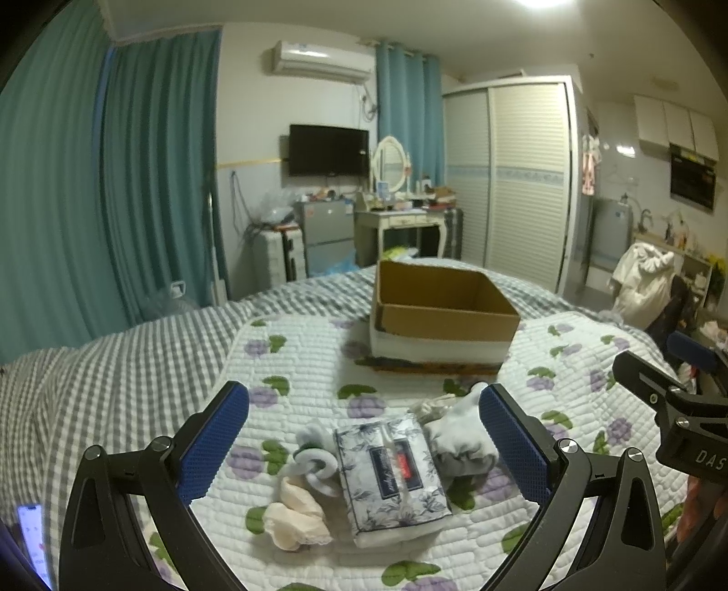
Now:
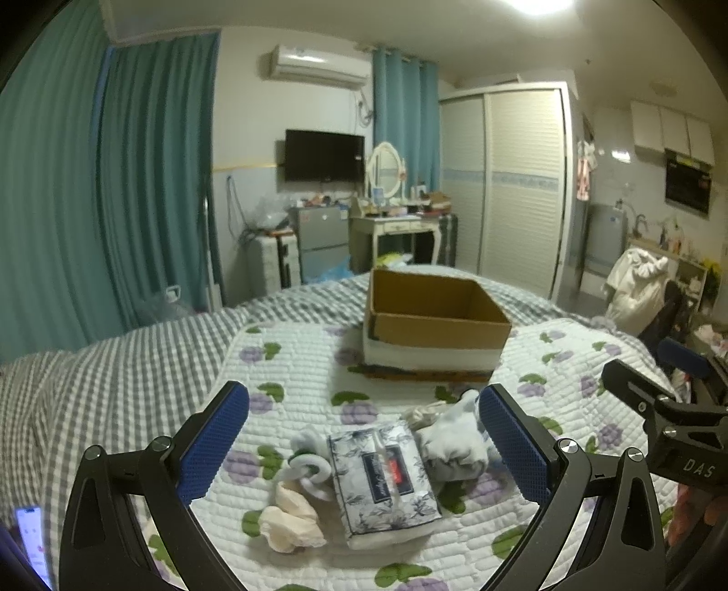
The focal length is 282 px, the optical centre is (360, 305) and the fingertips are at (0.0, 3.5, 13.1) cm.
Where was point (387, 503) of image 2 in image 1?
[395, 499]
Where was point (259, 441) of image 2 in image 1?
[264, 436]
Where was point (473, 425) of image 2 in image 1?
[479, 421]
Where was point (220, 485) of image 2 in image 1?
[224, 481]
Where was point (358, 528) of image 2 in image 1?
[365, 525]
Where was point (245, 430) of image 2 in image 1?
[250, 425]
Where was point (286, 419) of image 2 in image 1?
[292, 413]
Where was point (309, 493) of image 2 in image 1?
[314, 489]
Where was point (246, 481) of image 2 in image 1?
[250, 477]
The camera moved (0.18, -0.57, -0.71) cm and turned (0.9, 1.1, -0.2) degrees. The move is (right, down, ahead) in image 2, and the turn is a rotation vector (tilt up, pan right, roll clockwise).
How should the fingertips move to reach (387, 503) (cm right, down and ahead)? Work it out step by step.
In image 1: (395, 499)
Lens distortion: too large to triangulate
Depth ~ 19.0 cm
Right of the camera ~ 2.2 cm
Down from the camera ~ 16.3 cm
From the fingertips = (right, down, depth) - fingertips = (2.2, 16.3, 19.0) - (0.0, 3.5, 13.1) = (2.2, 12.8, 5.9) cm
Between the fingers? no
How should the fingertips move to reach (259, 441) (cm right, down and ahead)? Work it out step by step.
In image 1: (264, 436)
Lens distortion: too large to triangulate
Depth ~ 29.6 cm
Right of the camera ~ -12.2 cm
Down from the camera ~ 16.4 cm
From the fingertips = (right, down, depth) - fingertips = (-12.2, 16.4, 29.6) - (0.0, 3.5, 13.1) = (-12.2, 12.9, 16.5) cm
Between the fingers? no
